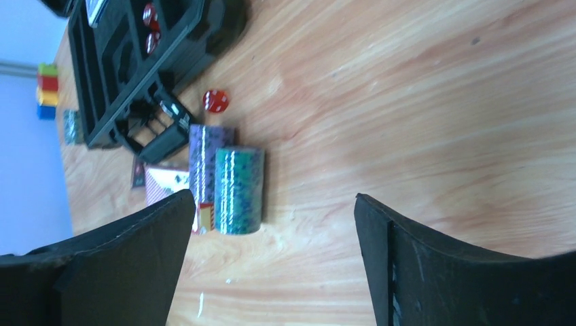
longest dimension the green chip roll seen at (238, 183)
71 mm

